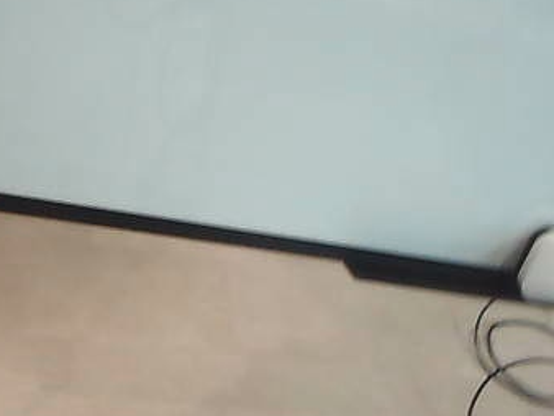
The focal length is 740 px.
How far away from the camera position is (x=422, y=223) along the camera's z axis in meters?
0.581

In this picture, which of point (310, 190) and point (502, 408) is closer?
point (310, 190)

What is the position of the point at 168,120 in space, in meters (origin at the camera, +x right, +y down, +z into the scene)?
(-0.075, -0.060, 0.509)

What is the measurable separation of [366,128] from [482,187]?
10.7cm

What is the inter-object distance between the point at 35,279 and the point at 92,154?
1059mm

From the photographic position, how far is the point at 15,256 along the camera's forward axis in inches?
60.69

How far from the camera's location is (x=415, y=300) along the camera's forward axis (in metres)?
1.747

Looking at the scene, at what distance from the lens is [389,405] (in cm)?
143.3

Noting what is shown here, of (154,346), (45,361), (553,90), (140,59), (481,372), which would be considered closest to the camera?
(140,59)

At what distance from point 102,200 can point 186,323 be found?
0.984 meters

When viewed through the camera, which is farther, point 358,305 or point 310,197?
point 358,305

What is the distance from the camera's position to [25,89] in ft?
1.591

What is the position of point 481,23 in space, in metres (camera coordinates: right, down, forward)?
(0.134, -0.121, 0.495)

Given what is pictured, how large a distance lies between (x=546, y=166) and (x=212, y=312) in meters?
1.064

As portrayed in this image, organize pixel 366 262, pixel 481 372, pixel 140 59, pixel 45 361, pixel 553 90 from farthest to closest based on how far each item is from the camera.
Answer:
pixel 481 372
pixel 45 361
pixel 366 262
pixel 553 90
pixel 140 59

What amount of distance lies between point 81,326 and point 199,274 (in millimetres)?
310

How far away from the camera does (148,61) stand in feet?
1.587

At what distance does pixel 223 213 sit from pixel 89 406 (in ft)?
2.706

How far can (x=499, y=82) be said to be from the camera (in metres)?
0.520

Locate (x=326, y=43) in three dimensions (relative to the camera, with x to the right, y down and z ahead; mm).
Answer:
(33, -109, 492)

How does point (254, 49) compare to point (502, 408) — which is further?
point (502, 408)

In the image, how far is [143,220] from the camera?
55.3 cm

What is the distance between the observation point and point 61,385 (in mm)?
1281
